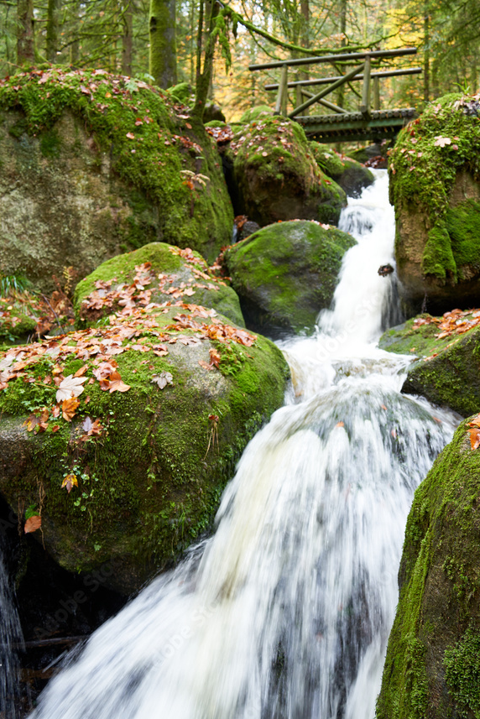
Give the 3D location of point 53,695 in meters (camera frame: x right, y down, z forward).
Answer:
(-1.12, 2.02, 3.00)

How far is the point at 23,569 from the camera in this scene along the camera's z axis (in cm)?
359

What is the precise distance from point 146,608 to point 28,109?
6.83 m

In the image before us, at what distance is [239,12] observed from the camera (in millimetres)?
7768

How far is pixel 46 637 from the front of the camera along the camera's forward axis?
3.47 metres

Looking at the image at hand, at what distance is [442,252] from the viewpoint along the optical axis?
5.83 meters

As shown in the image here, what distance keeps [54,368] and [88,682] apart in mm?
2078

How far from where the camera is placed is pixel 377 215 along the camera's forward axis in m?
9.74

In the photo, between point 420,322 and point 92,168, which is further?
point 92,168

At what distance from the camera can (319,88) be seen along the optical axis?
60.1ft

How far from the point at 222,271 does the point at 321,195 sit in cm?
294

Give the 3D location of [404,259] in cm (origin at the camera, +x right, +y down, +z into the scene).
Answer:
(214, -130, 628)

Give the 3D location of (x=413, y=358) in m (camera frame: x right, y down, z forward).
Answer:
(1.89, -0.01, 5.27)

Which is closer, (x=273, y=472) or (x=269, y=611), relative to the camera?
(x=269, y=611)

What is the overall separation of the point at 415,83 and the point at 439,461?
18305mm

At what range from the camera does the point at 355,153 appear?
15218 mm

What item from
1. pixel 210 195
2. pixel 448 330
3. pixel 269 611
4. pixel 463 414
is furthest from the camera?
pixel 210 195

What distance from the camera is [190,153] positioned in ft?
27.2

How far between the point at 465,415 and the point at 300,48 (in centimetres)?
643

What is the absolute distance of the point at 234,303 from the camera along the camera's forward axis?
624cm

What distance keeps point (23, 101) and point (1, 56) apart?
10.3 meters

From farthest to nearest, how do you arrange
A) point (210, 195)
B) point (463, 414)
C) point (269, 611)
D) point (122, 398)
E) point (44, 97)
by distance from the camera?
point (210, 195)
point (44, 97)
point (463, 414)
point (122, 398)
point (269, 611)

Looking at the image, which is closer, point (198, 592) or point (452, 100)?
point (198, 592)
